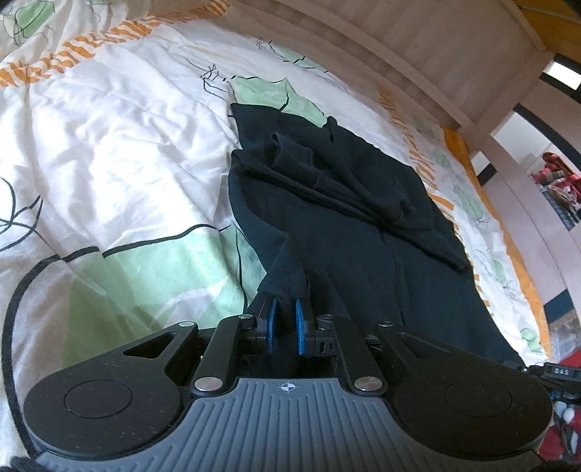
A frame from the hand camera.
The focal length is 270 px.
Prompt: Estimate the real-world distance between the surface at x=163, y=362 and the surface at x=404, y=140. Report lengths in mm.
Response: My estimate is 846 mm.

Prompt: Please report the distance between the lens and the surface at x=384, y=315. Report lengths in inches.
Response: 9.2 in or so.

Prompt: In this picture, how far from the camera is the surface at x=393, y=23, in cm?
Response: Approximately 86.7 cm.

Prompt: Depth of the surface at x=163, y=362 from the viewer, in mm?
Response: About 66 mm.

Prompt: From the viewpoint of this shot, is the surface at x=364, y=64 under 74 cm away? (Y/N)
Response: N

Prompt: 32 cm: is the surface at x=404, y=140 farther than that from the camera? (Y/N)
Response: Y

